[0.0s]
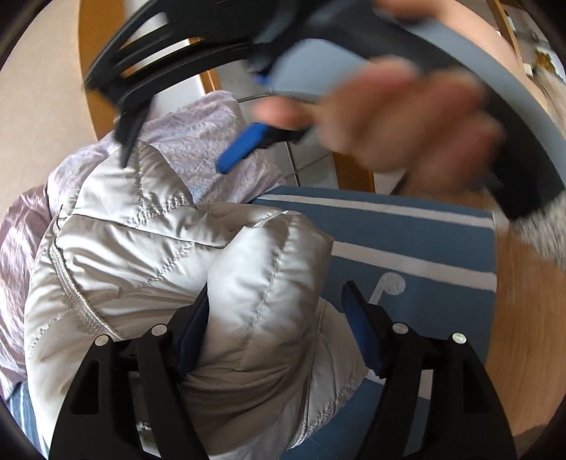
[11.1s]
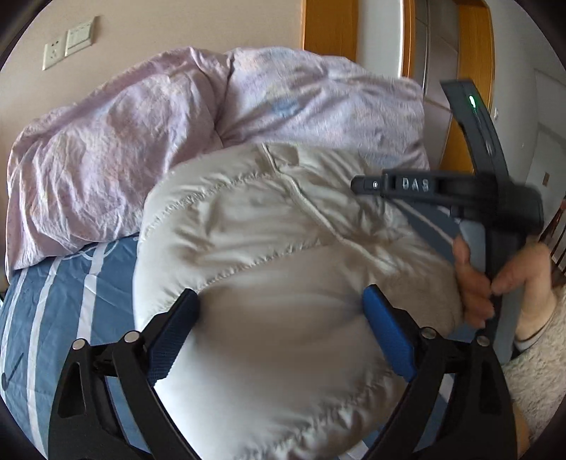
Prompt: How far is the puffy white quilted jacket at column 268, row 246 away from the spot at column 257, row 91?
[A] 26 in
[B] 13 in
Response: B

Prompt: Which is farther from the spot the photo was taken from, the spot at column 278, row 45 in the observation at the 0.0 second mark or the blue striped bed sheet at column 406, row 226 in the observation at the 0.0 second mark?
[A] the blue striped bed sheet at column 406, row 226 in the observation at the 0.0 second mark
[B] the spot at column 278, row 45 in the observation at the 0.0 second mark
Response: A

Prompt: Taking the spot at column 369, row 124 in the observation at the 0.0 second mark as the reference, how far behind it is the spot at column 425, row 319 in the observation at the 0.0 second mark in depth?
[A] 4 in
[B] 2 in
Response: A

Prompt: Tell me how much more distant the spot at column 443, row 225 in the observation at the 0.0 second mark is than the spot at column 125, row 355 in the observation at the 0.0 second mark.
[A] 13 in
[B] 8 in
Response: B

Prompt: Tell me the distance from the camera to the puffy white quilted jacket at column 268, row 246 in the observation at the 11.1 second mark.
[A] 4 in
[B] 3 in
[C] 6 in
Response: C

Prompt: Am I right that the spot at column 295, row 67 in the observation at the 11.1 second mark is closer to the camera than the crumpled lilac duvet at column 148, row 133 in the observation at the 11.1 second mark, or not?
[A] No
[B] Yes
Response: A

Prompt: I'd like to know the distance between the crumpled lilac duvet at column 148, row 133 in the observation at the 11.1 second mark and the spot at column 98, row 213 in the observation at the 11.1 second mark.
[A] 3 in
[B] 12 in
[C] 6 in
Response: C

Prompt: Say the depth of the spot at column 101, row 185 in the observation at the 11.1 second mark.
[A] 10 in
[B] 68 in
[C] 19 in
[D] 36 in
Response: A

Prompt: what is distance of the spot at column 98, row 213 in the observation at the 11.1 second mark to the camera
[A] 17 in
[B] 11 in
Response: B

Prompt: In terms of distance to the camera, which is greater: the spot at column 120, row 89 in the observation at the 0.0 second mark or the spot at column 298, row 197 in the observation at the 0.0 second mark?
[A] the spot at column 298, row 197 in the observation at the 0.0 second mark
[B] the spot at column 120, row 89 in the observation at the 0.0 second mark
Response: A

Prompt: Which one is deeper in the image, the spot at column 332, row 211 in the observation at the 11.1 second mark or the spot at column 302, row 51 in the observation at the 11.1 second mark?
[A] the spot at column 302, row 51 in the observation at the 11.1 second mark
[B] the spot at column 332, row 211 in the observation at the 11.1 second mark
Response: A

